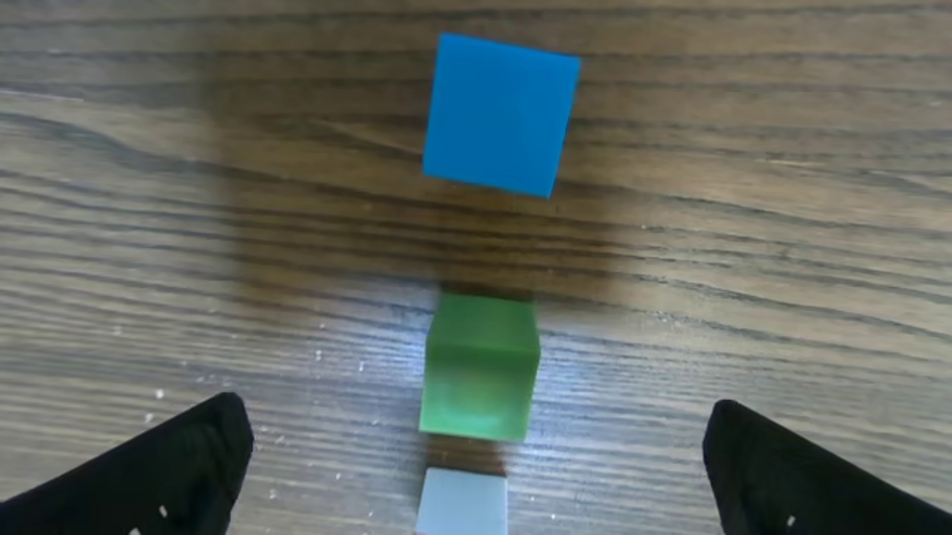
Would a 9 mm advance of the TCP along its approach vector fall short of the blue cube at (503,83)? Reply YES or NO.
YES
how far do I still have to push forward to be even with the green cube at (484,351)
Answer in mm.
14
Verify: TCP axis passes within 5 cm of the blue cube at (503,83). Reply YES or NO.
NO
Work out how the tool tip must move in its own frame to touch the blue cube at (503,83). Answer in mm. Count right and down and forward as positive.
5, -62, 22
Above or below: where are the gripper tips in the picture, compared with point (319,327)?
below
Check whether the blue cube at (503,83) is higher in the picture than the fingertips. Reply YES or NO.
YES
